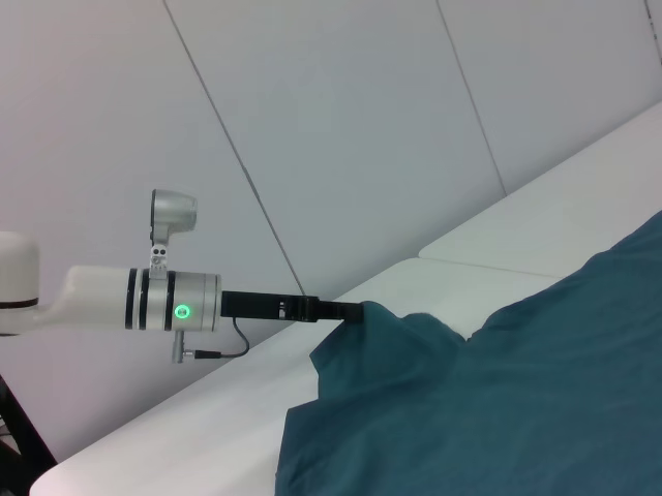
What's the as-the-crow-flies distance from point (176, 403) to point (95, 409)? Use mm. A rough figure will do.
121 millimetres.
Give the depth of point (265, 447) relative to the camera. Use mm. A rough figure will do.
606 millimetres.
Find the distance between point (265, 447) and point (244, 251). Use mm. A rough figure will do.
360 millimetres.
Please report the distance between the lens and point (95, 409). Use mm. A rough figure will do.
847 millimetres.
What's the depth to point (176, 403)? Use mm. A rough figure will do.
815 millimetres.
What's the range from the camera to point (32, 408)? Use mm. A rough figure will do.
816 millimetres.
